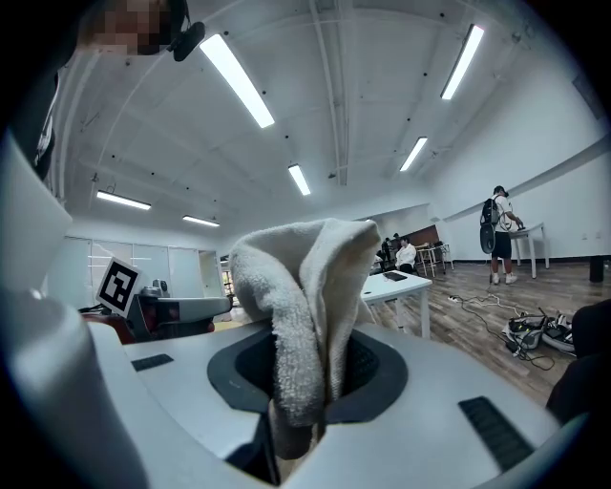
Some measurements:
**Question:** The surface at (392, 182) — depth (feet)? Tell me briefly.
**Answer:** Along the camera's viewing axis, the surface at (392, 182) is 13.7 feet out.

**Question:** The surface at (229, 132) — depth (feet)? Tell me briefly.
**Answer:** Along the camera's viewing axis, the surface at (229, 132) is 6.8 feet out.

**Question:** The surface at (185, 267) — depth (feet)? Tell me briefly.
**Answer:** Along the camera's viewing axis, the surface at (185, 267) is 12.4 feet out.

**Question:** The surface at (186, 287) — depth (feet)? Tell me briefly.
**Answer:** Along the camera's viewing axis, the surface at (186, 287) is 12.0 feet out.

